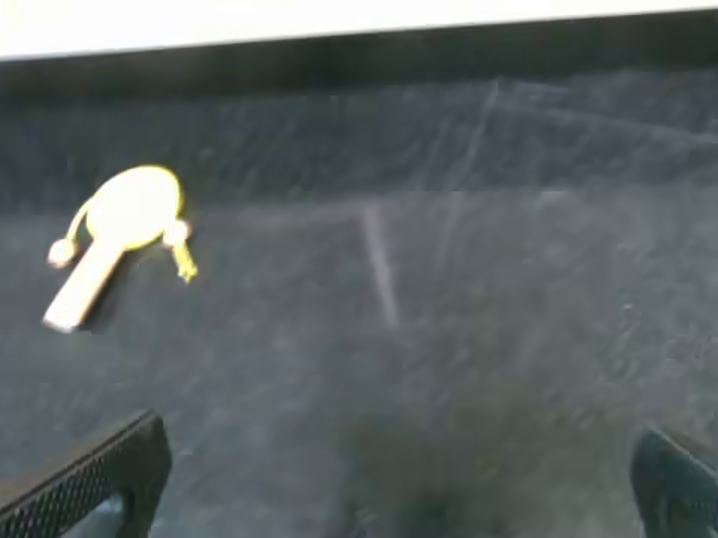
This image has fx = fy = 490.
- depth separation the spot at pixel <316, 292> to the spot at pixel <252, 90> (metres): 0.069
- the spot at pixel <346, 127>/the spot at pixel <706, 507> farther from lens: spot at pixel <346, 127>
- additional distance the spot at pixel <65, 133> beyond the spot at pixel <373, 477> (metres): 0.119
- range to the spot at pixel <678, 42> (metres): 0.301
